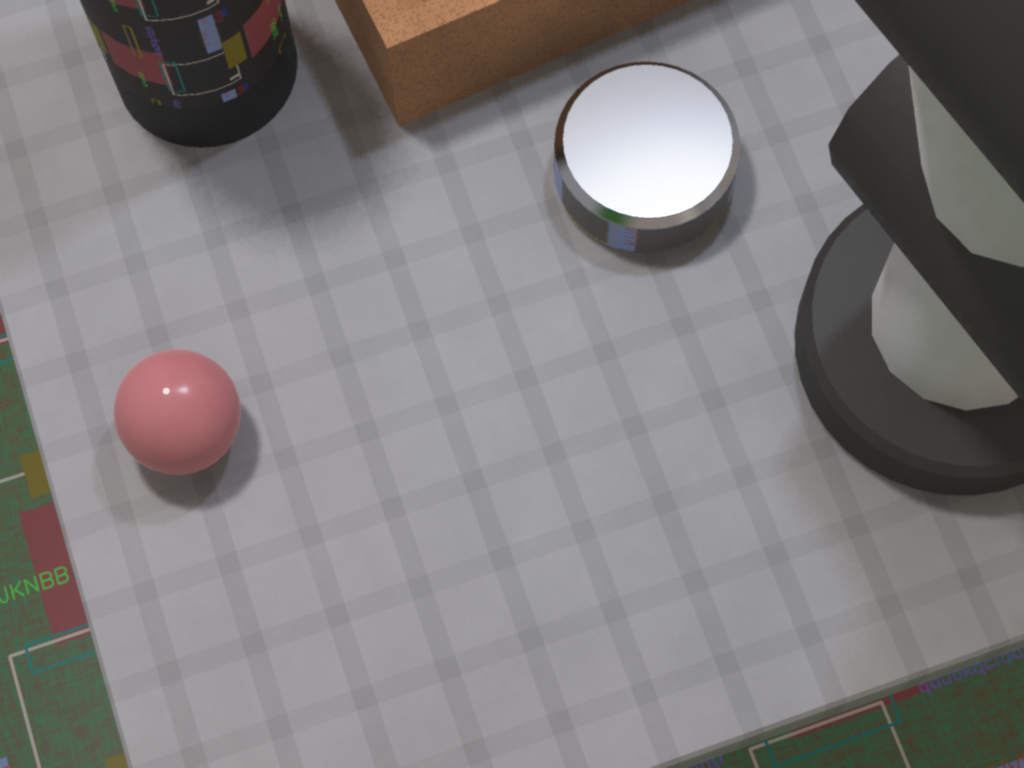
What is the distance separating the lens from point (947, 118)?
1.875ft

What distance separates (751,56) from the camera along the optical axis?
948 mm

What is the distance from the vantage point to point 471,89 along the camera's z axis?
937 millimetres

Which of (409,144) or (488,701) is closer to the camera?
(488,701)

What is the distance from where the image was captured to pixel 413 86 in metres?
0.91

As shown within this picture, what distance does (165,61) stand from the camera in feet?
2.81

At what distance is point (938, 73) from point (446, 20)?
1.401 feet

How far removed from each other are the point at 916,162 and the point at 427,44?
0.26m

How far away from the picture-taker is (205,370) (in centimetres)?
84.7

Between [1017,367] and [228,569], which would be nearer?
[1017,367]

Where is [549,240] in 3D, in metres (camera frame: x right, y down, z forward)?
(0.017, -0.067, 0.917)

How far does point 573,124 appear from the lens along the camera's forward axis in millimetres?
898

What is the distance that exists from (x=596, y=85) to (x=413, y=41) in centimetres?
9.0

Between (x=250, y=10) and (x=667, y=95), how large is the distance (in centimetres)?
19.4

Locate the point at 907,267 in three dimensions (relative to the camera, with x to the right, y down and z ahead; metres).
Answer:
(0.158, -0.046, 0.784)

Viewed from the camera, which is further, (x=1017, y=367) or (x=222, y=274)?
(x=222, y=274)

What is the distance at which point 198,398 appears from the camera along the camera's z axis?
0.84 meters
